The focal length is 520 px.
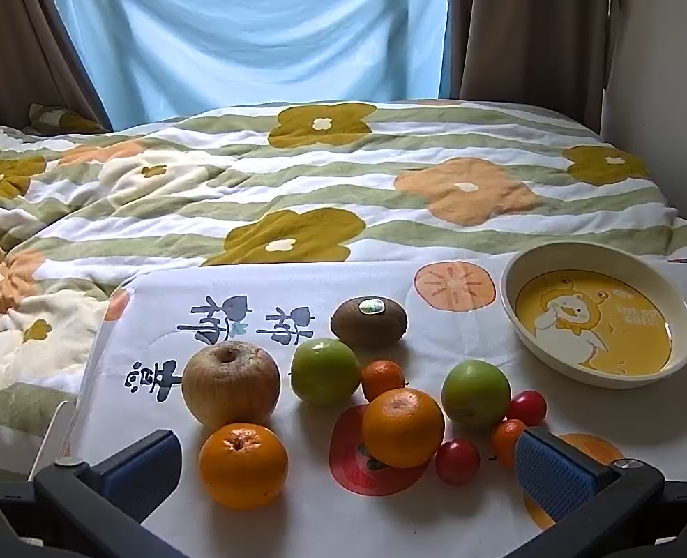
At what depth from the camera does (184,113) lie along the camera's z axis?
1690 millimetres

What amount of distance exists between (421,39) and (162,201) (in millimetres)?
1065

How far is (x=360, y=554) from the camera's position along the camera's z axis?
30.0 cm

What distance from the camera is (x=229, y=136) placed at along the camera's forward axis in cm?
130.6

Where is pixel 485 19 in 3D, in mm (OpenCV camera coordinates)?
(425, -795, 1403)

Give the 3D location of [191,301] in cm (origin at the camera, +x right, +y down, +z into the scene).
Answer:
(-15.4, 2.2, 51.1)

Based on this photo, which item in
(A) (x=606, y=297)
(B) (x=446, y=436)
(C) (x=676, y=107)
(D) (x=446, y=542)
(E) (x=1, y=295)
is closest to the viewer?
(D) (x=446, y=542)

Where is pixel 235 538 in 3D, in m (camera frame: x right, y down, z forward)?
(-0.073, 0.172, 0.311)

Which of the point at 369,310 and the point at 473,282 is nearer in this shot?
the point at 369,310

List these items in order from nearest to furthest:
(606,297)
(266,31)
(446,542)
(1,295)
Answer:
(446,542), (606,297), (1,295), (266,31)

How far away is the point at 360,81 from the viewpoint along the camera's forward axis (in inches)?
66.33

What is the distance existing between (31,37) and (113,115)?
17.18 inches

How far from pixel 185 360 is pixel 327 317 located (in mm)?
137

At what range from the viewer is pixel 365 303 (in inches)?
17.37

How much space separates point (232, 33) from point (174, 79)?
0.25m

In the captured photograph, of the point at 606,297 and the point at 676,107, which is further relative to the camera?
the point at 676,107

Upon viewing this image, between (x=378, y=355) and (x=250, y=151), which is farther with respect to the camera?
(x=250, y=151)

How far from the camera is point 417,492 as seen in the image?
0.34m

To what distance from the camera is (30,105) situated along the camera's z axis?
1552 mm

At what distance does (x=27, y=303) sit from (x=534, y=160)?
111.9 centimetres

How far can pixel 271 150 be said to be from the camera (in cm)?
124.0

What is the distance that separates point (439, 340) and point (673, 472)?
0.23 m

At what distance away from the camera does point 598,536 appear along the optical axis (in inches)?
2.66
